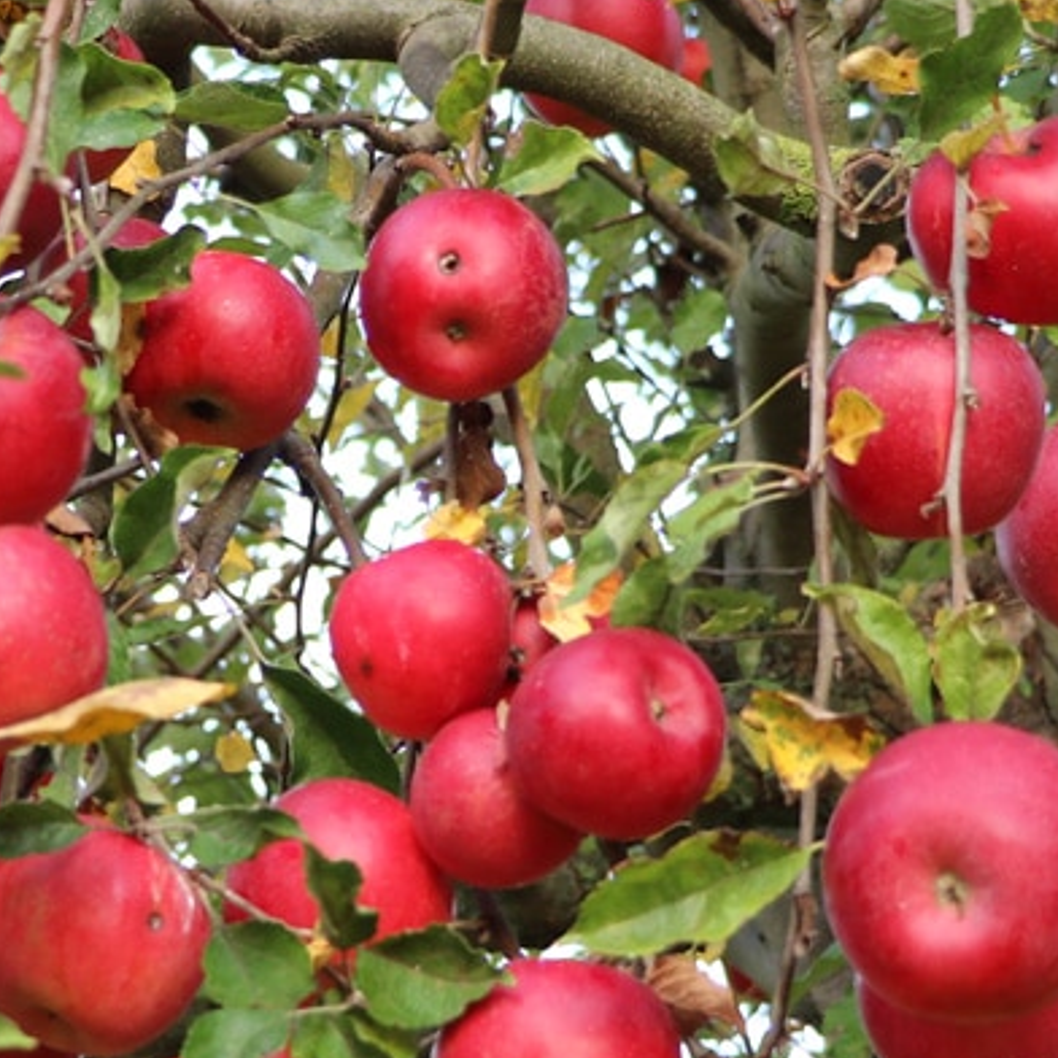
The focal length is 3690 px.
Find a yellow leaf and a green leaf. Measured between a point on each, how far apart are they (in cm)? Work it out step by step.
Yellow leaf: pixel (93, 716), depth ≈ 89.5 cm
Green leaf: pixel (686, 894), depth ≈ 95.8 cm
Difference in the image plane ≈ 15.1 cm
Depth difference = 95.8 − 89.5 = 6.3 cm
Total distance = √(difference in the image plane² + depth difference²) = √(15.1² + 6.3²) = 16.4 cm
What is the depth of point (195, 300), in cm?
109.1
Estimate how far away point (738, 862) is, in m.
0.960
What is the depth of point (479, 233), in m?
1.095
